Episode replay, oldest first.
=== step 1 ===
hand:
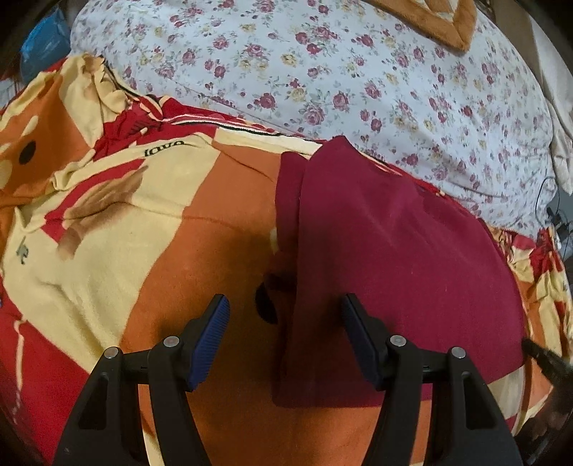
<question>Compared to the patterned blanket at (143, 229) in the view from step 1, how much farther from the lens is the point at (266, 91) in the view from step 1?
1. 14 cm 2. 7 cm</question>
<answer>1.</answer>
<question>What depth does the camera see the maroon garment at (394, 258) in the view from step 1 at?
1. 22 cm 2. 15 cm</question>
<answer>2.</answer>
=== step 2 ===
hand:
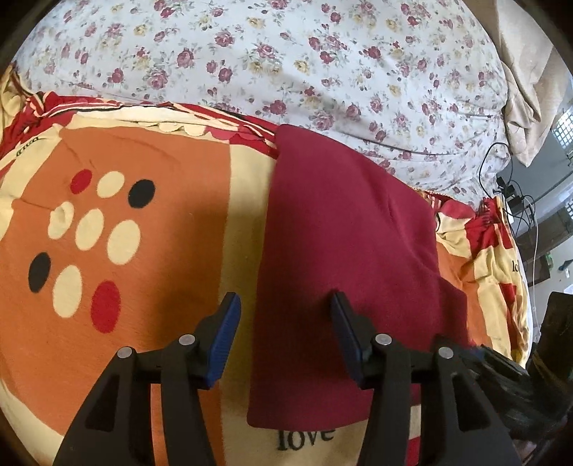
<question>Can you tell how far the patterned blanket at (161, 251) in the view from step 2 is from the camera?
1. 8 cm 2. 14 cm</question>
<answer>2.</answer>
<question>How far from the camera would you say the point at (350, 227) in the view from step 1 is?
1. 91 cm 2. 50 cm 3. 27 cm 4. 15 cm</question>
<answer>4.</answer>
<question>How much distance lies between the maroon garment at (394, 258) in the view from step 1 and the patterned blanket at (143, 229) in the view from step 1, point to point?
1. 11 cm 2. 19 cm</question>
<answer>2.</answer>
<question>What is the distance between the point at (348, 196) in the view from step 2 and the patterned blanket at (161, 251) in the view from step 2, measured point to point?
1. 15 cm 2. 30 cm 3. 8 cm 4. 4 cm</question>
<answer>1.</answer>
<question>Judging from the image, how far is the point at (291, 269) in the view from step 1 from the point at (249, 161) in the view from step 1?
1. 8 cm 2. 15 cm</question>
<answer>2.</answer>
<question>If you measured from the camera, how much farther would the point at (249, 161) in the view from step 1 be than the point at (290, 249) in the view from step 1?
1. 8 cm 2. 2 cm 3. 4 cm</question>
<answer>1.</answer>
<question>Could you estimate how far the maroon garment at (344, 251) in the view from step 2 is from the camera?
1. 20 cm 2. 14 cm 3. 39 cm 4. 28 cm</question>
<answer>2.</answer>
